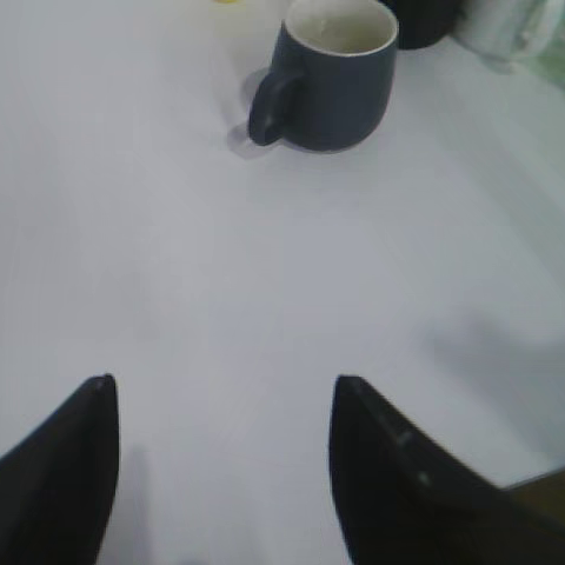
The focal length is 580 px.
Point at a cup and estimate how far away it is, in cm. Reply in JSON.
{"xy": [321, 97], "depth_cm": 39.3}
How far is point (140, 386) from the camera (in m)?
0.317
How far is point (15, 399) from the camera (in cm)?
31.2
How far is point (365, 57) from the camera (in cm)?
37.6
